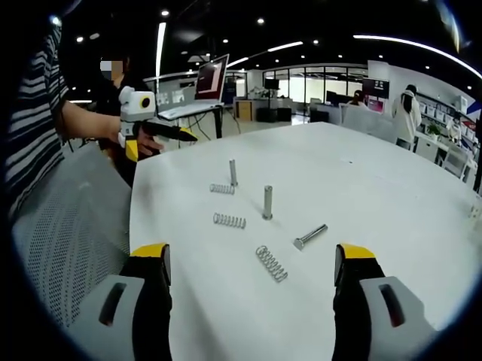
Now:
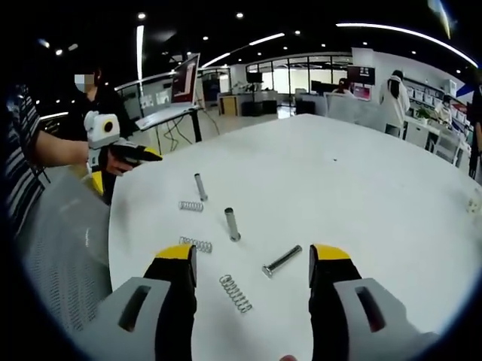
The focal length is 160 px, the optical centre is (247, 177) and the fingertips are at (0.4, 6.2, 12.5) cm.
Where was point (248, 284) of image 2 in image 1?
[282, 255]
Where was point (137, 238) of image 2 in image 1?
[165, 214]
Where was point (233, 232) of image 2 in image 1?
[267, 211]
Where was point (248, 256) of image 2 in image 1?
[280, 232]
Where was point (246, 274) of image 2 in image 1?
[280, 247]
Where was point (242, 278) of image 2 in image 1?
[277, 250]
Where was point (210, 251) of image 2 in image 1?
[244, 227]
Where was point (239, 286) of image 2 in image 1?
[275, 257]
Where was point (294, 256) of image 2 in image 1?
[321, 233]
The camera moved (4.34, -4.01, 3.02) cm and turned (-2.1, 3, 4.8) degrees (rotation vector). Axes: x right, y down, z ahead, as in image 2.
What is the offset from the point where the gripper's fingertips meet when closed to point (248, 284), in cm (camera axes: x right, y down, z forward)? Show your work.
Match in image 1: (282, 255)
Lens distortion: too large to triangulate
Depth by eye ≈ 16.5 cm
Right of the camera ≈ 0.2 cm
Down from the camera ≈ 13.2 cm
From the fingertips = (right, down, depth) − fingertips = (0.2, 13.2, 16.5) − (0.4, 6.2, 12.5) = (-0.2, 7.0, 4.0) cm
Would the fingertips close on that exact spot? no
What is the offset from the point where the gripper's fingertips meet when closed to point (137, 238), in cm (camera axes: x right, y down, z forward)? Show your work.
Match in image 1: (165, 214)
Lens distortion: too large to triangulate
Depth by eye ≈ 23.2 cm
Right of the camera ≈ -20.6 cm
Down from the camera ≈ 11.3 cm
From the fingertips = (right, down, depth) − fingertips = (-20.6, 11.3, 23.2) − (0.4, 6.2, 12.5) = (-21.0, 5.1, 10.7) cm
Would the fingertips close on that exact spot? no
